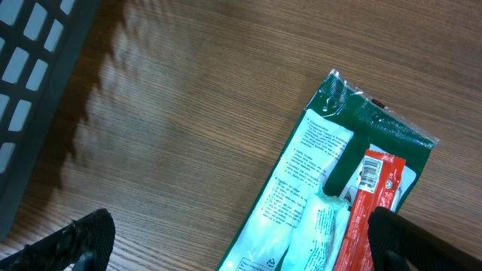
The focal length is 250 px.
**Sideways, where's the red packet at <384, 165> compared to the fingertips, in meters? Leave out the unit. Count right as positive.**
0.130

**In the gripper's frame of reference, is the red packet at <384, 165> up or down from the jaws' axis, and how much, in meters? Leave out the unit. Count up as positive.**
-0.048

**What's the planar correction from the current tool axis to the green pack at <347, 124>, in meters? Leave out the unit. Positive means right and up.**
0.109, -0.027

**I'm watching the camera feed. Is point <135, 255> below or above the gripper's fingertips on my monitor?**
below

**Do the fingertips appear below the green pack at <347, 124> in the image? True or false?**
true

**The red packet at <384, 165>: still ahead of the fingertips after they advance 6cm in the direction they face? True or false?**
true

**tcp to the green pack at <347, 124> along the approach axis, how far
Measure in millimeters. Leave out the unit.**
160

